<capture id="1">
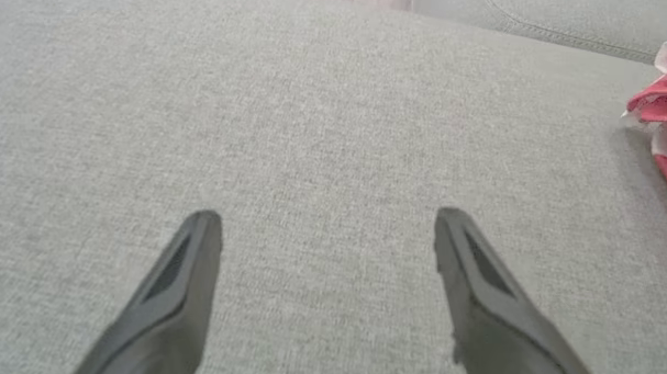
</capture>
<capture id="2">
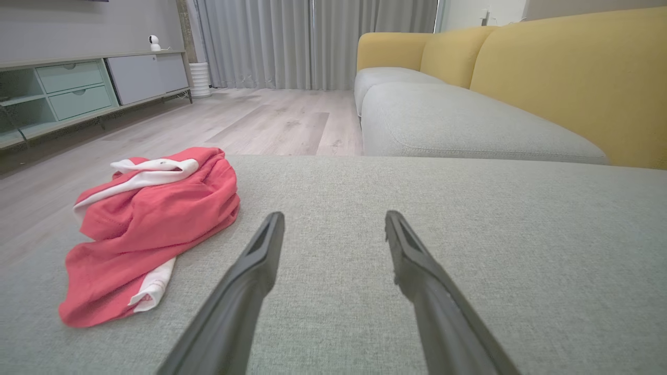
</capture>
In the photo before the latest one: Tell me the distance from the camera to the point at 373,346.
~6.5 inches.

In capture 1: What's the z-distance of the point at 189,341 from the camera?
~3.2 inches.

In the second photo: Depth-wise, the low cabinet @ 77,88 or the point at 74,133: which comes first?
The low cabinet @ 77,88.

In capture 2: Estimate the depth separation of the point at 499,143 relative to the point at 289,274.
~15.3 inches.

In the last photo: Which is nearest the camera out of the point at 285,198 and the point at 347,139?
The point at 285,198.

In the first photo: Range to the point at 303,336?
~6.4 inches.

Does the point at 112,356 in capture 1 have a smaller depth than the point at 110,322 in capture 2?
Yes.

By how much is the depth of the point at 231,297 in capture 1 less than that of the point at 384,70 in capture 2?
76.8 inches.

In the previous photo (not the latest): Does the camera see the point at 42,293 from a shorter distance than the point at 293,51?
Yes.

